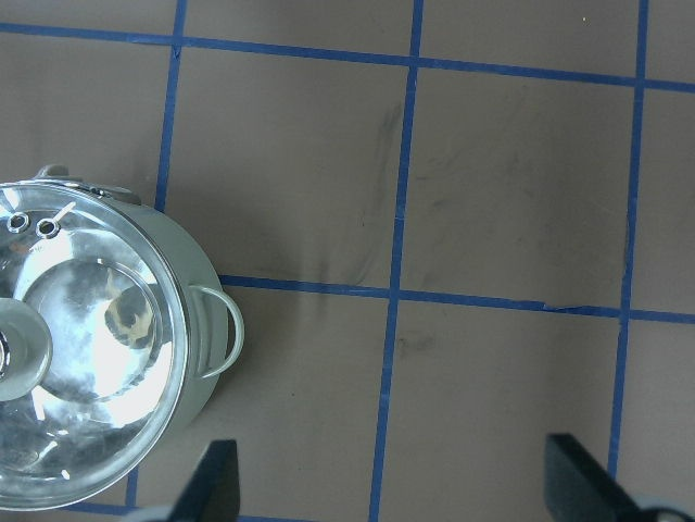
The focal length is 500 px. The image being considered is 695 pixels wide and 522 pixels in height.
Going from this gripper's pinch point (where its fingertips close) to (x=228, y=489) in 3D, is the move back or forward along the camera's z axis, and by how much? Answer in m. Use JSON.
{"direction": "back", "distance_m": 0.026}

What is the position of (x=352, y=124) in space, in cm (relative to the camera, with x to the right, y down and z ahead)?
(-0.1, -13.5, 50.9)

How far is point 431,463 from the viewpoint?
50.3 cm

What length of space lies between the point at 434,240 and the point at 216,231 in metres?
0.220

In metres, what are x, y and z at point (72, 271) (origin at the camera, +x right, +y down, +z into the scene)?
(-0.248, 0.012, 0.442)

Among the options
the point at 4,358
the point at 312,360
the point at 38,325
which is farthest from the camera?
the point at 312,360

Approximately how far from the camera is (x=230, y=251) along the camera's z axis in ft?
1.655

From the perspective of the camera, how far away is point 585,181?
1.678 ft

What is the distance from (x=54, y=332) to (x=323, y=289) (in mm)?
243

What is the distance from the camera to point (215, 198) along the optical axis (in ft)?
1.658

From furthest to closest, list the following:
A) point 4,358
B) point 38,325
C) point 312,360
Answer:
point 312,360 → point 38,325 → point 4,358

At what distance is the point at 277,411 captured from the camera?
0.502 metres

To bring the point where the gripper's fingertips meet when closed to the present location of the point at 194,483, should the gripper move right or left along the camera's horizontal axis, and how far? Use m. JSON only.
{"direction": "left", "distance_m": 0.048}

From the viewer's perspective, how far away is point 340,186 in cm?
50.8

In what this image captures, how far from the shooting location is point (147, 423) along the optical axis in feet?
1.238

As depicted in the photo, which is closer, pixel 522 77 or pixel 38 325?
pixel 38 325

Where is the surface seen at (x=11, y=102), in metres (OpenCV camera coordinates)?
(-0.346, -0.157, 0.504)

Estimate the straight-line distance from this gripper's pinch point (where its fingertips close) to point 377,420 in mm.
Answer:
359

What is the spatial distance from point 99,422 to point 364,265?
0.271 m

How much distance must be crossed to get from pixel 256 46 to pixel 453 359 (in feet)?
1.229

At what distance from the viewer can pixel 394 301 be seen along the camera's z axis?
0.506 m

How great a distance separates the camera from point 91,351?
444 mm

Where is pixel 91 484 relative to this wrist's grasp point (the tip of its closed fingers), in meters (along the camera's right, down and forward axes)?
(-0.204, 0.106, 0.208)

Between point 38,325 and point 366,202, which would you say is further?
point 366,202

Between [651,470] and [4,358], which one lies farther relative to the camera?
[651,470]

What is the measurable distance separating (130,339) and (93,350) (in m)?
0.032

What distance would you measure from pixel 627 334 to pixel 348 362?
285 mm
